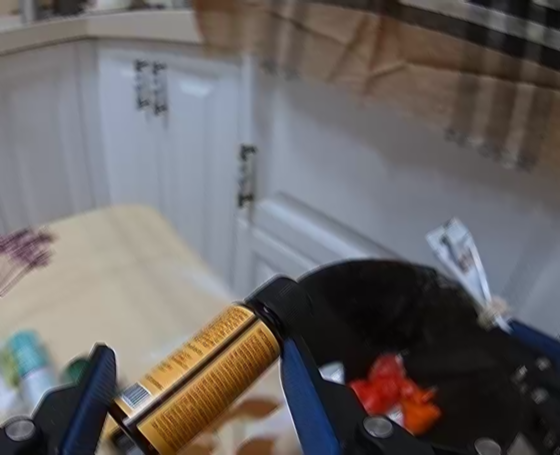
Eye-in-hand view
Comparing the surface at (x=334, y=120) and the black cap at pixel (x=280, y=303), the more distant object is the surface at (x=334, y=120).
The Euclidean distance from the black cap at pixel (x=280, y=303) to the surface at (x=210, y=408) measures 3.9 cm.
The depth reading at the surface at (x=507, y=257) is 42.0 cm.
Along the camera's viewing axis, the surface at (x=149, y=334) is 22.7 cm out.
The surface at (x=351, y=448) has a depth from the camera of 7.3 cm.
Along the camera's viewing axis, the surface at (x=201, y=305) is 25.4 cm out.
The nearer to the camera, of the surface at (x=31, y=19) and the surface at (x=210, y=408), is the surface at (x=210, y=408).
